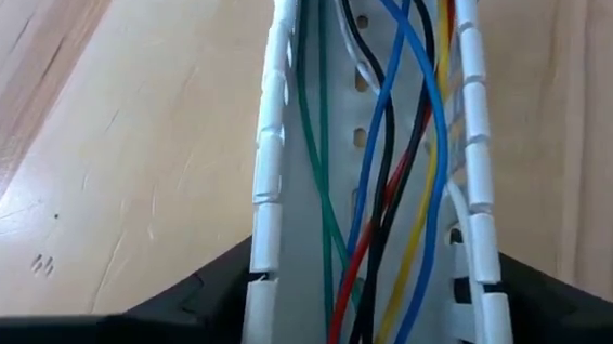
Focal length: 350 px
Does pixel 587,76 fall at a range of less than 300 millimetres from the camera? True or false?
True

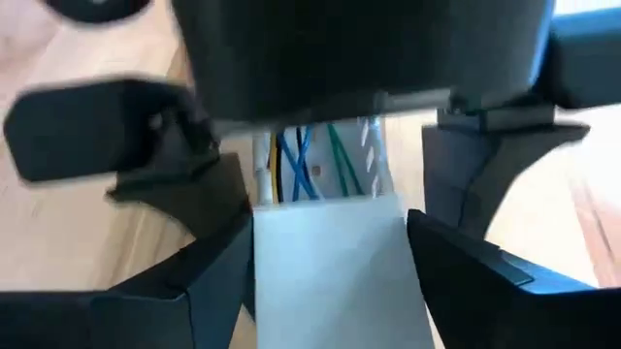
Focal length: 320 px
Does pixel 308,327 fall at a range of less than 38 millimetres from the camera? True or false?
False

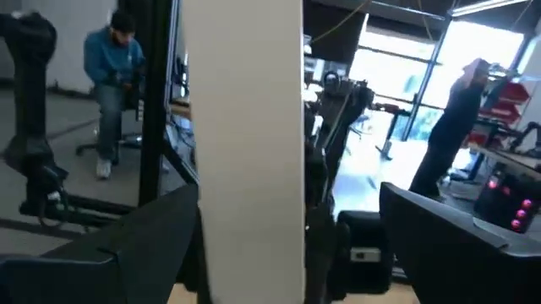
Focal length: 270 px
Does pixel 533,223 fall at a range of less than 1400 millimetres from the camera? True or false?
False

